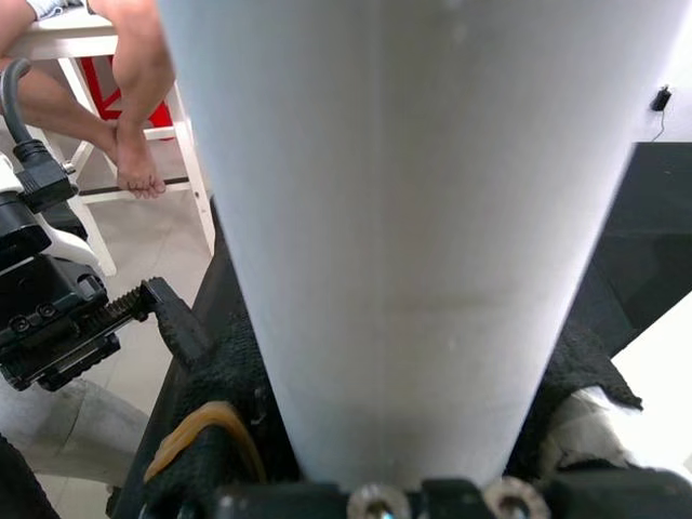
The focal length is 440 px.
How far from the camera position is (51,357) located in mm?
195

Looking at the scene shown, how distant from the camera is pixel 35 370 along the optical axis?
0.620 feet

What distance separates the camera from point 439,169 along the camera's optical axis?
42 mm

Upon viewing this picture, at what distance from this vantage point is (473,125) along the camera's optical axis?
0.04m

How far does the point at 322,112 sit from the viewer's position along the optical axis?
4.1cm

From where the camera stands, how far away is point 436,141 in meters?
0.04

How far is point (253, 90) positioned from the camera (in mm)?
42

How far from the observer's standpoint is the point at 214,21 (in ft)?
0.14

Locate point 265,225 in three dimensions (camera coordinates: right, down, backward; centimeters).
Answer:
(-0.9, -0.4, -5.1)

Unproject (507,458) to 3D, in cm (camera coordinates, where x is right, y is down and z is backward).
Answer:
(2.6, 3.2, -7.0)

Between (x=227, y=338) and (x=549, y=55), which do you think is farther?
(x=227, y=338)

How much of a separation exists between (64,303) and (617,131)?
217mm

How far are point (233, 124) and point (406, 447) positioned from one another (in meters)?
0.05

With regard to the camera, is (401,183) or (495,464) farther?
(495,464)

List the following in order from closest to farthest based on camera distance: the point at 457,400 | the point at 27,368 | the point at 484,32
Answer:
the point at 484,32 → the point at 457,400 → the point at 27,368

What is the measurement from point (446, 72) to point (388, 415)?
0.05 meters

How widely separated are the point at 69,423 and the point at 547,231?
22.64 inches

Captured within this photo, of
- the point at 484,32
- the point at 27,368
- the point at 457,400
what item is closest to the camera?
the point at 484,32

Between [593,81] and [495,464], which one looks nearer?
[593,81]

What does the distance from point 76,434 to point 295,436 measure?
0.55m

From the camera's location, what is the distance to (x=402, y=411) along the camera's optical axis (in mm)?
62

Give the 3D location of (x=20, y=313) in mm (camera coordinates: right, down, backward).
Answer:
(-138, 23, -186)

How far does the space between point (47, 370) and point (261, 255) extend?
19.0 cm
